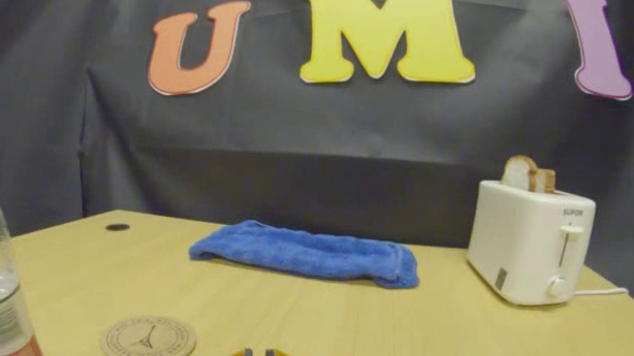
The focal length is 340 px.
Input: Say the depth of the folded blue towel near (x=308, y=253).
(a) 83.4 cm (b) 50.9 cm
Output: (b)
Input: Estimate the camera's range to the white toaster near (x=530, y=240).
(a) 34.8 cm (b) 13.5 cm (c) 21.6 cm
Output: (a)
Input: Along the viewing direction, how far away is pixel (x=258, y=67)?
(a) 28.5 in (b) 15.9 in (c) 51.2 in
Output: (a)
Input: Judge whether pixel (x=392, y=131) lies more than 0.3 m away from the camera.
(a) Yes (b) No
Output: (a)
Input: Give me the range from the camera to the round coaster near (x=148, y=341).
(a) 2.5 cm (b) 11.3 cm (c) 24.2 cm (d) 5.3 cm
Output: (c)
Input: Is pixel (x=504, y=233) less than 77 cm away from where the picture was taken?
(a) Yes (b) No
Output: (a)
